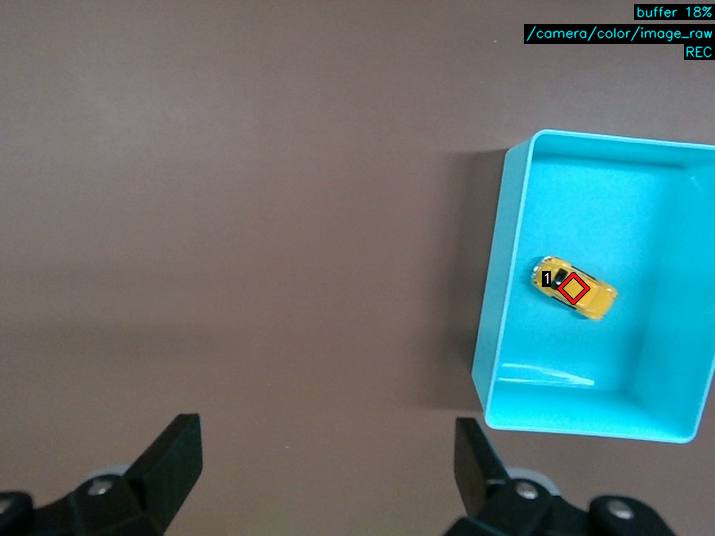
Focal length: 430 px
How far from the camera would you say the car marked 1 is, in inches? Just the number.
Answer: 20
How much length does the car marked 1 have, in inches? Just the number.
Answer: 4
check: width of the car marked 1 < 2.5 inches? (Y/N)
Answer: Y.
